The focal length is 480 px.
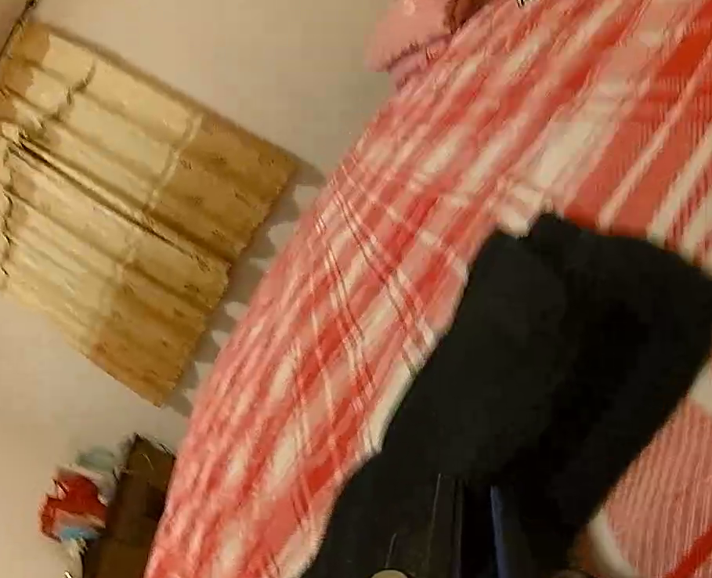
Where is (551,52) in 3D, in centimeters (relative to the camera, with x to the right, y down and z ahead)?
(17.5, -23.9, 40.6)

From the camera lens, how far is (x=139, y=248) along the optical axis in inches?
91.01

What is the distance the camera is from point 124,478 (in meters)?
2.32

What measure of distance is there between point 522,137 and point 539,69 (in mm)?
129

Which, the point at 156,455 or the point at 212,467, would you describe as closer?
the point at 212,467

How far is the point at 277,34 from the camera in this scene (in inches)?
83.63

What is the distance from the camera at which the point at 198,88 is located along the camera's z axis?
2180 mm

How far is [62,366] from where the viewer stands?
252.8 cm

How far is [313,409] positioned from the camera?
441 mm

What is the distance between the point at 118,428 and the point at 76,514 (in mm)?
628

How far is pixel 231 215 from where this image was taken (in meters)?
2.33

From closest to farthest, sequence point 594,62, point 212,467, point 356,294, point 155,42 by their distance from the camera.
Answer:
point 594,62 < point 356,294 < point 212,467 < point 155,42

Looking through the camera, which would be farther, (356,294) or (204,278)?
(204,278)

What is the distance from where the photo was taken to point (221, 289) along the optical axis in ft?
7.83

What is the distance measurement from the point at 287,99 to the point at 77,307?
1.56 meters

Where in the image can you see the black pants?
(567, 352)

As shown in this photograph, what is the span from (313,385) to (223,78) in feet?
7.02

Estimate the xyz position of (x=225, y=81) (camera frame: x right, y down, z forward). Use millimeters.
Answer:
(-687, -1026, 2179)
